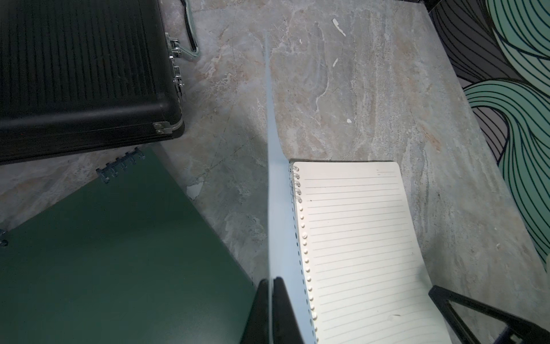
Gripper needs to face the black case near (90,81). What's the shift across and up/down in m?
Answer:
left 0.152, up 0.080
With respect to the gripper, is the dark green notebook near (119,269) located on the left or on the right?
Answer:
left
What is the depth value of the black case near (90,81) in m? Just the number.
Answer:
0.161
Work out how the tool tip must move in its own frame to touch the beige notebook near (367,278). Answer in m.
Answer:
right 0.121, down 0.131, forward 0.099
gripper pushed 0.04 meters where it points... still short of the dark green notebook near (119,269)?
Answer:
Yes
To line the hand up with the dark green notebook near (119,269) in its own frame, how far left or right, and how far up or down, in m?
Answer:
left 0.143, down 0.068
